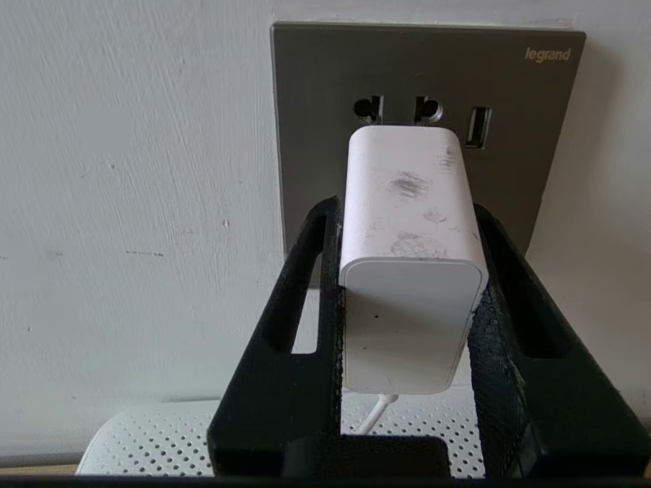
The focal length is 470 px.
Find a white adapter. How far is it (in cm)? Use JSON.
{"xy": [408, 256], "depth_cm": 9.3}
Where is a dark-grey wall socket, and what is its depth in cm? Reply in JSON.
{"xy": [510, 112], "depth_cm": 14.0}
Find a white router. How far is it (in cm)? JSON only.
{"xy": [149, 445], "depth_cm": 19.5}
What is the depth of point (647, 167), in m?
0.161
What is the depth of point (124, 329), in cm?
18.4
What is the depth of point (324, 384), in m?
0.075
